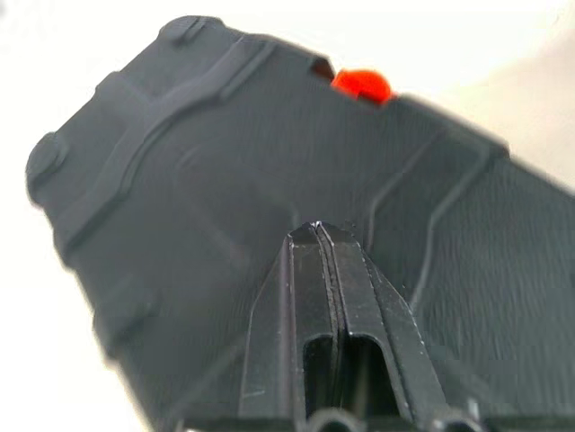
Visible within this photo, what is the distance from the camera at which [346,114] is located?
0.122m

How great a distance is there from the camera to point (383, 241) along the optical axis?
0.097 meters

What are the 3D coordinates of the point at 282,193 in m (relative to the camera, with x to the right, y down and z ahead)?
(-0.001, -0.007, 0.114)

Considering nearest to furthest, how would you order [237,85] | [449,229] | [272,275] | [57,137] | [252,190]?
[272,275] → [449,229] → [252,190] → [237,85] → [57,137]

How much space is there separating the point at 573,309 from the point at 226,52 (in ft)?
0.500

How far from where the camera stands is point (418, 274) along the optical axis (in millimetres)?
92

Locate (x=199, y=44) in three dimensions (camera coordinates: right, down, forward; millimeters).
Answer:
(-39, -78, 160)

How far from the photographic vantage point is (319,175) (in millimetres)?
112

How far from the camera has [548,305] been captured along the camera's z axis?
82 millimetres

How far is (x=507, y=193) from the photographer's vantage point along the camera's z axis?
9.7 centimetres

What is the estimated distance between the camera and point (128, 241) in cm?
13.0

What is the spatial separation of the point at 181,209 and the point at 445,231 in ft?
0.283

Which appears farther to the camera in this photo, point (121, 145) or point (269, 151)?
point (121, 145)

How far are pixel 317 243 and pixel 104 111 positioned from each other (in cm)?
14.8

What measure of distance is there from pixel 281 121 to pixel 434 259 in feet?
0.235

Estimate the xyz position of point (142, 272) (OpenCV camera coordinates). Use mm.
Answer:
(-49, 19, 120)

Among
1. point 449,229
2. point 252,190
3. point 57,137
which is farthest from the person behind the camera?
point 57,137

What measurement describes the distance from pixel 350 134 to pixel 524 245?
0.059m

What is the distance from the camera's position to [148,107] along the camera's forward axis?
15.6 centimetres

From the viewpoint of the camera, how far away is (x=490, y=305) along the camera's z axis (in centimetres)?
8.6

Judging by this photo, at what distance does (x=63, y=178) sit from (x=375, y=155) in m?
0.143

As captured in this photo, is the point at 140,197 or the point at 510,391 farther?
the point at 140,197
